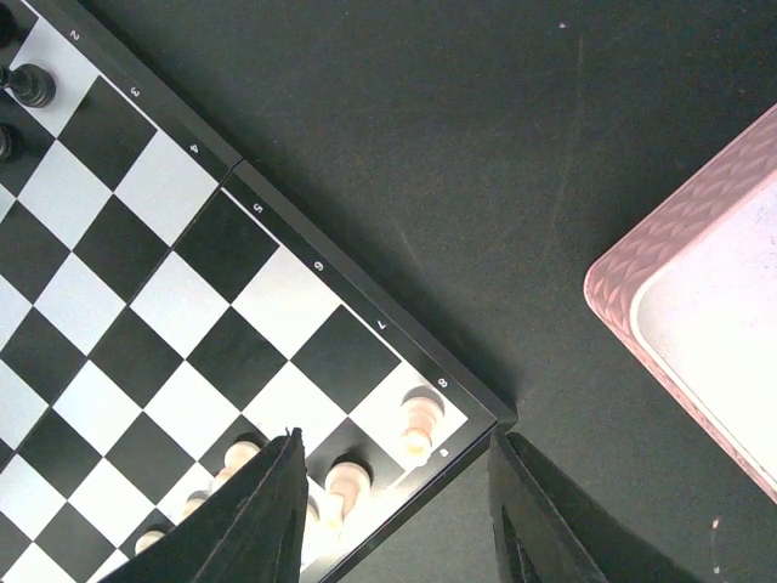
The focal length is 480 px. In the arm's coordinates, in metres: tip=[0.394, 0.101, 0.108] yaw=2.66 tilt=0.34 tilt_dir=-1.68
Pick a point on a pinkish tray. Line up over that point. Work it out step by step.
Pinkish tray: pixel (684, 290)
Spot straight below the gripper: (424, 352)
Error right in the image ~ 0.094 m
Error up in the image ~ 0.023 m
Image right, in the arm's axes = (cos(yaw), sin(yaw)) = (cos(2.66), sin(2.66)) = (-0.886, 0.463)
Image up, in the arm's axes = (-sin(yaw), cos(yaw)) = (-0.463, -0.886)
Move = error right * image right + error up * image up = 0.094 * (-0.886, 0.463) + 0.023 * (-0.463, -0.886) = (-0.094, 0.023) m
Goal = tip + move = (0.394, 0.101) + (-0.094, 0.023) = (0.300, 0.124) m
Distance to move = sqrt((-0.094)**2 + 0.023**2) = 0.097 m
Lined up already (within 0.02 m)? 0.097 >= 0.02, so no
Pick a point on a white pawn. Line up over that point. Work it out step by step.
White pawn: pixel (421, 413)
Spot straight below the gripper: (424, 352)
Error right in the image ~ -0.001 m
Error up in the image ~ -0.021 m
Image right, in the arm's axes = (cos(yaw), sin(yaw)) = (cos(2.66), sin(2.66)) = (-0.886, 0.463)
Image up, in the arm's axes = (-sin(yaw), cos(yaw)) = (-0.463, -0.886)
Move = error right * image right + error up * image up = -0.001 * (-0.886, 0.463) + (-0.021) * (-0.463, -0.886) = (0.011, 0.018) m
Goal = tip + move = (0.394, 0.101) + (0.011, 0.018) = (0.405, 0.119) m
Distance to move = sqrt(0.011**2 + 0.018**2) = 0.021 m
Lined up already (within 0.02 m)? 0.021 >= 0.02, so no
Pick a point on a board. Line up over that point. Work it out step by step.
Board: pixel (182, 316)
Spot straight below the gripper: (424, 352)
Error right in the image ~ -0.096 m
Error up in the image ~ 0.012 m
Image right, in the arm's axes = (cos(yaw), sin(yaw)) = (cos(2.66), sin(2.66)) = (-0.886, 0.463)
Image up, in the arm's axes = (-sin(yaw), cos(yaw)) = (-0.463, -0.886)
Move = error right * image right + error up * image up = -0.096 * (-0.886, 0.463) + 0.012 * (-0.463, -0.886) = (0.080, -0.055) m
Goal = tip + move = (0.394, 0.101) + (0.080, -0.055) = (0.474, 0.046) m
Distance to move = sqrt(0.080**2 + (-0.055)**2) = 0.097 m
Lined up already (within 0.02 m)? 0.097 >= 0.02, so no
